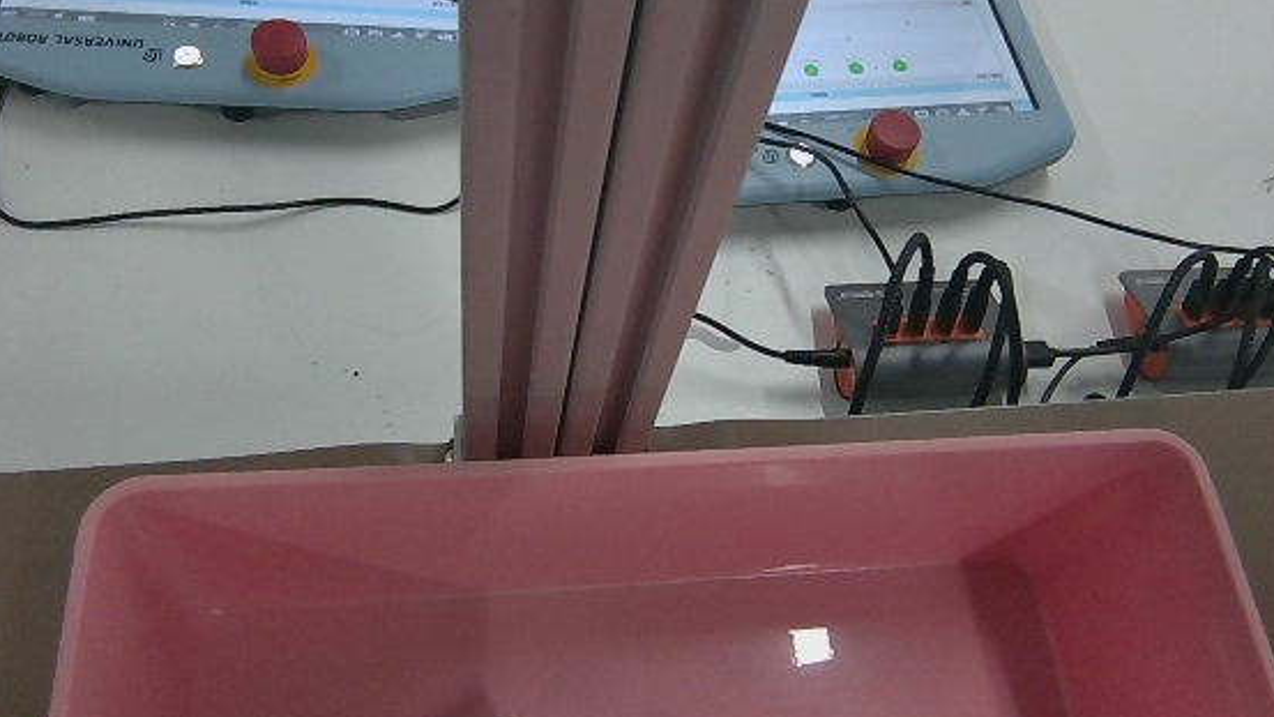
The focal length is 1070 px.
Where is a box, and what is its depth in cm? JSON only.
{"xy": [980, 630], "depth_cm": 39.2}
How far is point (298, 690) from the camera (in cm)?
36.9
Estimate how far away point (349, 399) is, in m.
0.510
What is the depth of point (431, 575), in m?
0.370
